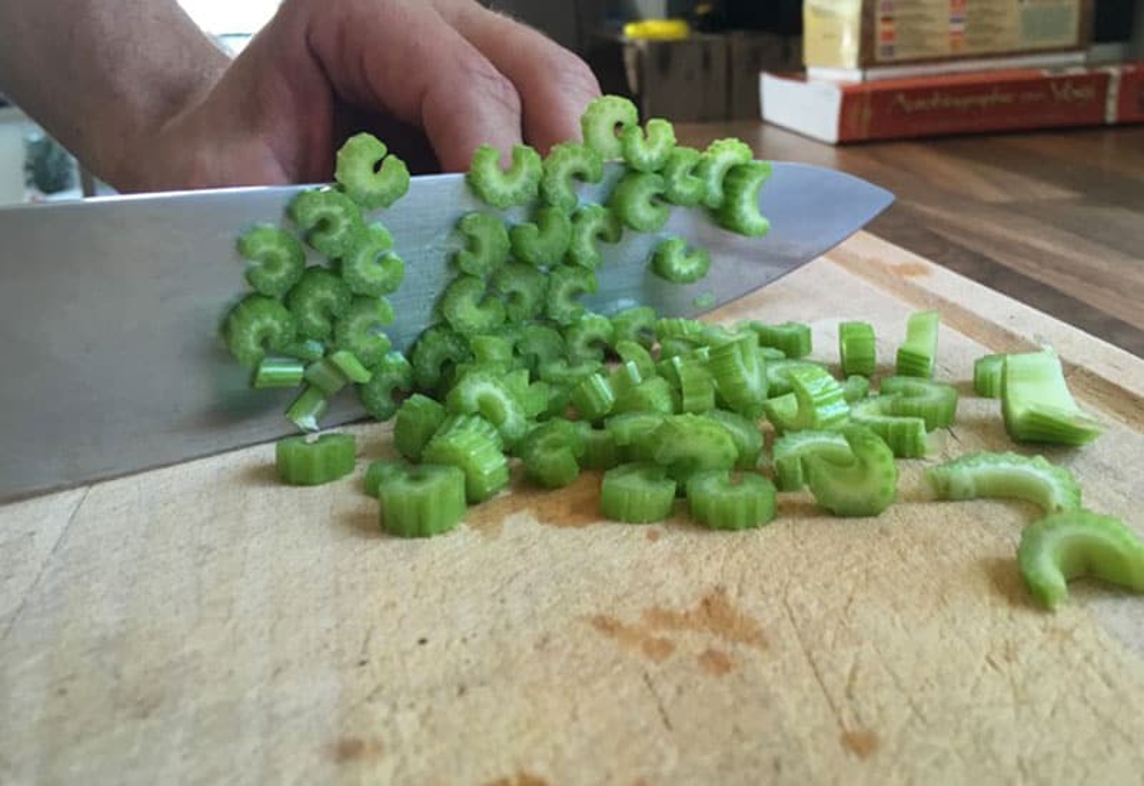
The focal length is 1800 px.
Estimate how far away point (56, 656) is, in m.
0.30
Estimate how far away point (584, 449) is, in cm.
36.4
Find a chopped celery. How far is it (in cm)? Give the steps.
Location: (1006, 480)
Edge pixels: (925, 472), (1080, 488)
Apparent size = √((1080 − 925)² + (488 − 472)²) = 156 px
Real size ≈ 2.9 cm
Depth = focal length × real size / apparent size = 1800 × 2.9 / 156 = 33.5 cm
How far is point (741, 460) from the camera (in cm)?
36.1
